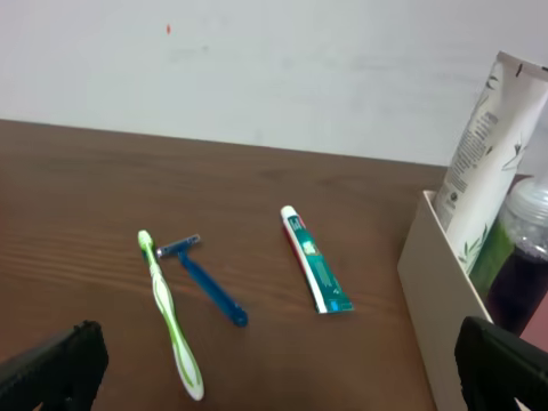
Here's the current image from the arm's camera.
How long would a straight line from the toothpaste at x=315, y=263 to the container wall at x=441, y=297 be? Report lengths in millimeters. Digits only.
118
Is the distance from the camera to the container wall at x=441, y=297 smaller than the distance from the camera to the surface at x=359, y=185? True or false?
true
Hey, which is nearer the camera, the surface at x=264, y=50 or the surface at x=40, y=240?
surface at x=40, y=240
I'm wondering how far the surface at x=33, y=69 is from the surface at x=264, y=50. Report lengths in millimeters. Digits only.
371
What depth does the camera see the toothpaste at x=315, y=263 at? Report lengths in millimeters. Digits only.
352
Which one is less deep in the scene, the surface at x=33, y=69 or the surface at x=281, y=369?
surface at x=281, y=369
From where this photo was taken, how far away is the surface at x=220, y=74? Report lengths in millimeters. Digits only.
564
